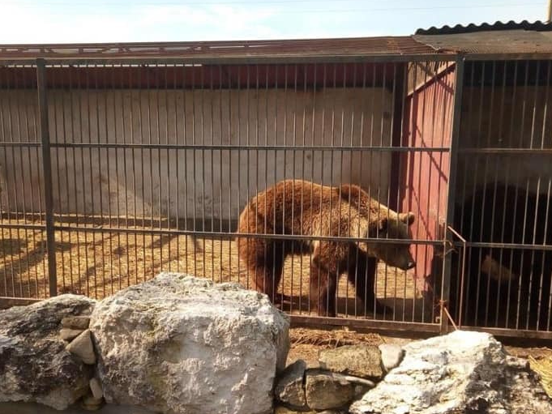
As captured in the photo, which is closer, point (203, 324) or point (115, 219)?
point (203, 324)

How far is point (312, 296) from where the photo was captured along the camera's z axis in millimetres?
6088

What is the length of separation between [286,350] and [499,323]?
2804 mm

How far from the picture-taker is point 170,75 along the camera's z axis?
10.2 m

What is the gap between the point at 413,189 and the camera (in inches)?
313

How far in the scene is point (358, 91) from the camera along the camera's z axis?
10.9 m

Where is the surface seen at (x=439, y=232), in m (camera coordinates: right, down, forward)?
(1.68, 0.27, 5.79)

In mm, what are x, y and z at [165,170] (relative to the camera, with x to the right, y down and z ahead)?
(-2398, -791, 11962)

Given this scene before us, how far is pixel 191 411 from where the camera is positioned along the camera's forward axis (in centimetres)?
378

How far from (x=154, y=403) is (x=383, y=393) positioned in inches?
62.5

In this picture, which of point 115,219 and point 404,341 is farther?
point 115,219

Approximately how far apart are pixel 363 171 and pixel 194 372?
7807 millimetres

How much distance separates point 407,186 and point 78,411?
5794mm

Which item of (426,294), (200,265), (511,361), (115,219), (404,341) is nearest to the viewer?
(511,361)

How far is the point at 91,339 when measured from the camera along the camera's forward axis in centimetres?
401

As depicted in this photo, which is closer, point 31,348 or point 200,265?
point 31,348

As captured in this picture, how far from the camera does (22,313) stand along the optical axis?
14.1 feet

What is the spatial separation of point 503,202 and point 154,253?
5.60 m

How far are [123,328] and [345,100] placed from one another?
7.92 metres

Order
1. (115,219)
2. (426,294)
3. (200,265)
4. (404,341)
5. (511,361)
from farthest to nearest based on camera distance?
(115,219) → (200,265) → (426,294) → (404,341) → (511,361)

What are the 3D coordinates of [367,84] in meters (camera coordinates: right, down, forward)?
(1.70, -2.29, 10.59)

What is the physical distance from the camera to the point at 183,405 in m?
3.78

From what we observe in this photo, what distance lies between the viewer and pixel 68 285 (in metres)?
6.84
